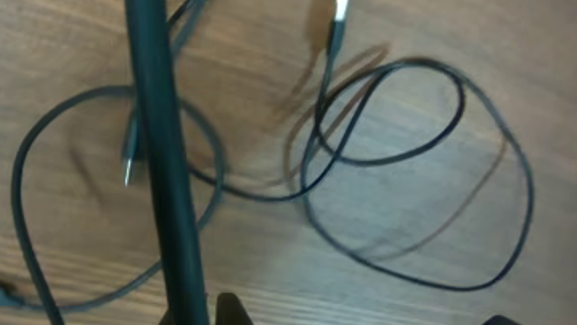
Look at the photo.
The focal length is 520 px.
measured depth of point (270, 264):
0.330 m
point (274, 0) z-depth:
0.277 m
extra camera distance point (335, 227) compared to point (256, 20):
0.063 m
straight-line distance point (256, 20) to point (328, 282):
0.177 m
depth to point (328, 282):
0.352 m
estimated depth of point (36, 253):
0.268 m
